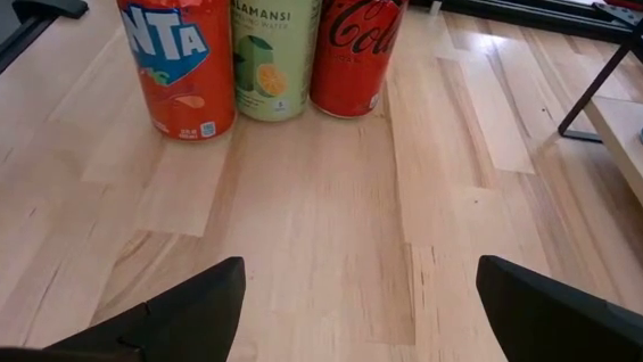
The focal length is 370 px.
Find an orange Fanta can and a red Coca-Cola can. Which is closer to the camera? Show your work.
Orange Fanta can: at (178, 27), depth ~ 21.4 cm
Red Coca-Cola can: at (360, 21), depth ~ 26.4 cm
Depths: 21.4 < 26.4
Closer to the camera: orange Fanta can
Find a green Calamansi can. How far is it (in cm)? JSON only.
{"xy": [273, 23], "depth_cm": 24.6}
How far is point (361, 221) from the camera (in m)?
0.273
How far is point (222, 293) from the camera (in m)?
0.089
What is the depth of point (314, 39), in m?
0.279
